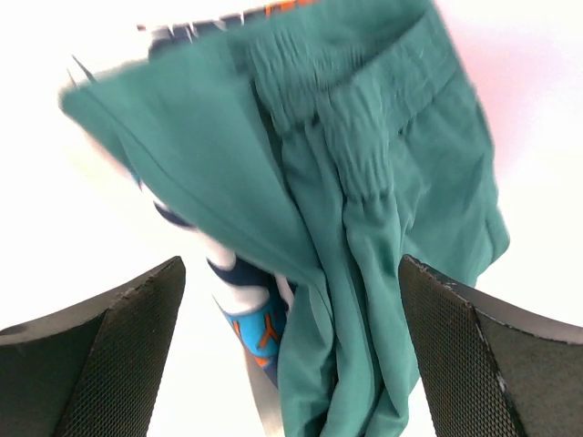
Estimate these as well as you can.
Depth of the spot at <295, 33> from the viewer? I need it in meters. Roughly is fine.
roughly 0.22 m
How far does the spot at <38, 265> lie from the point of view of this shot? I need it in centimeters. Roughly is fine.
roughly 15 cm
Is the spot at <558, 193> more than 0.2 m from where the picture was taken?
yes
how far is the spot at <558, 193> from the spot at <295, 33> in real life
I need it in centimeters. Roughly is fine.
roughly 35 cm
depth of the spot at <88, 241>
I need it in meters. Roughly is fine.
roughly 0.16 m
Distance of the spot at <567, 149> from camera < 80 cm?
yes
